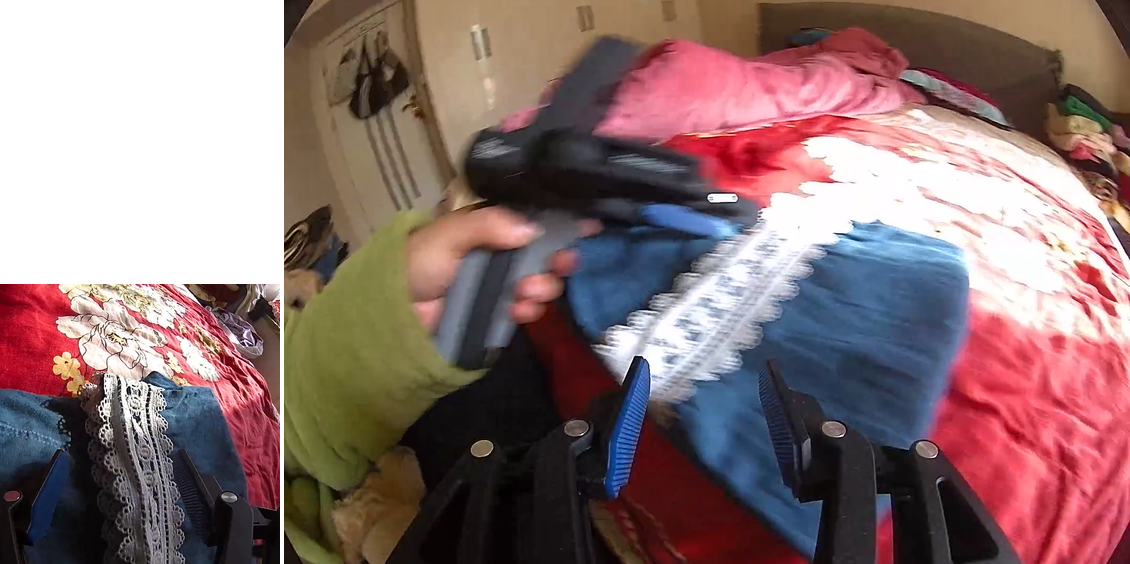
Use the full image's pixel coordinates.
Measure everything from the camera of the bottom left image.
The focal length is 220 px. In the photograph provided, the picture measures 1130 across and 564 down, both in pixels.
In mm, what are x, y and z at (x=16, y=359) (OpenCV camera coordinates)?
(-103, -53, 154)

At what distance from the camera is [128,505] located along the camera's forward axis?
12.6cm

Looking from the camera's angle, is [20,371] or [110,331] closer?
[20,371]

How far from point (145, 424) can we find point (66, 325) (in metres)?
0.141

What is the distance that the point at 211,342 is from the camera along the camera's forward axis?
466 millimetres

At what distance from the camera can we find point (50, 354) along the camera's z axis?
0.174 meters

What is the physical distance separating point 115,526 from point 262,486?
0.930 ft

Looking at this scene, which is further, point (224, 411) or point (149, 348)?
point (224, 411)

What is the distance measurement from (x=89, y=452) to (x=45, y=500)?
62 mm

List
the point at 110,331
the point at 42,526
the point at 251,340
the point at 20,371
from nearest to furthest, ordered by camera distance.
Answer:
the point at 42,526 < the point at 20,371 < the point at 110,331 < the point at 251,340

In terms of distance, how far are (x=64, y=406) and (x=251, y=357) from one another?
1707mm

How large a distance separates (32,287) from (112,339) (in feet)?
0.381

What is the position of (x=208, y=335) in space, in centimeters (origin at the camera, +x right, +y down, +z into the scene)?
(17.2, -21.2, 47.9)

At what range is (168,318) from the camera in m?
0.389

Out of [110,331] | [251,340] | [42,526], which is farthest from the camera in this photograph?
[251,340]

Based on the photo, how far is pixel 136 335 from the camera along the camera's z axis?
0.929 ft

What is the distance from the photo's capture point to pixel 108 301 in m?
0.280

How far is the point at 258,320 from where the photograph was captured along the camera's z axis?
1675 millimetres

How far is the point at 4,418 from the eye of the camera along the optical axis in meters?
0.110

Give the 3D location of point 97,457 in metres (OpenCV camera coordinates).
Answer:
(-0.027, 0.022, 0.140)

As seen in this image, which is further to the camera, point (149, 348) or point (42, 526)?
point (149, 348)

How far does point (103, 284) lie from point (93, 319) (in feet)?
0.464

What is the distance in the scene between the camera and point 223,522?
7.4 cm
